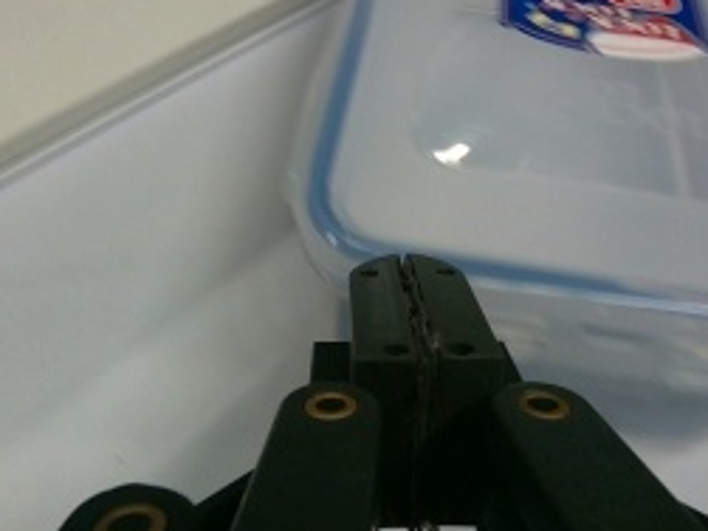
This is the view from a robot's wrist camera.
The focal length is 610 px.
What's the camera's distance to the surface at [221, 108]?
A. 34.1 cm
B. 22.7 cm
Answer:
B
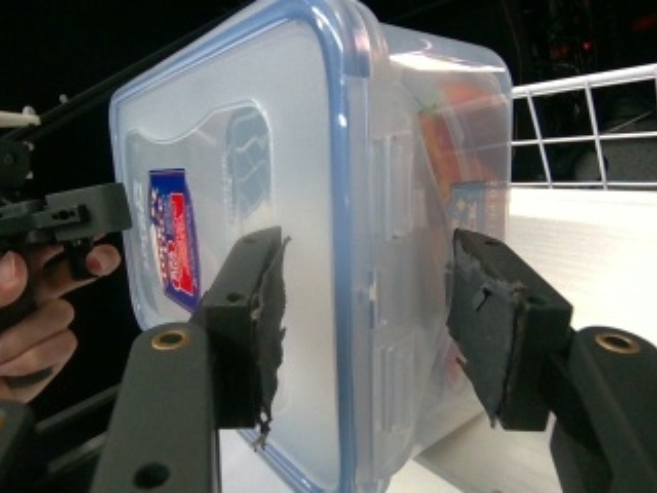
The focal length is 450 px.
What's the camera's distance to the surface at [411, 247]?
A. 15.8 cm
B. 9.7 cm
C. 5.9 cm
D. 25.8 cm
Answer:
B
